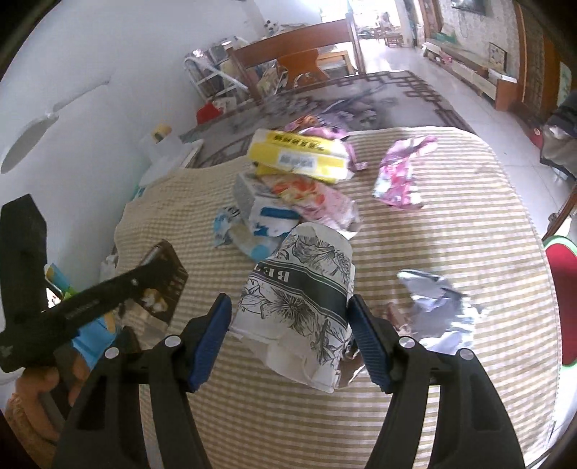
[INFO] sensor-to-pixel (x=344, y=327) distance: 10.4 centimetres
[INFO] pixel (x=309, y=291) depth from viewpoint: 11.0 centimetres
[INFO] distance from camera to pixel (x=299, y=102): 49.1 centimetres
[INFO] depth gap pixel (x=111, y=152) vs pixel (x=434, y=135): 19.8 centimetres
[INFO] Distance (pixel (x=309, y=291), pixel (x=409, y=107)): 45.1 centimetres
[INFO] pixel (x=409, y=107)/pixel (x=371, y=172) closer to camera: Pixel (x=371, y=172)
